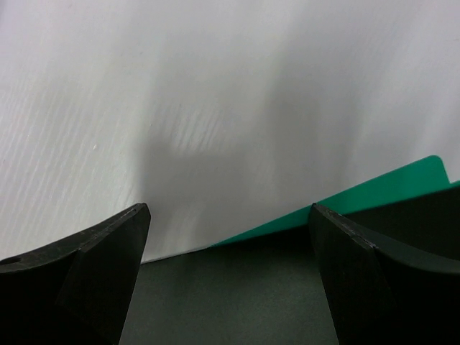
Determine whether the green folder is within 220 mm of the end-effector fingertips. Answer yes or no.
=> yes
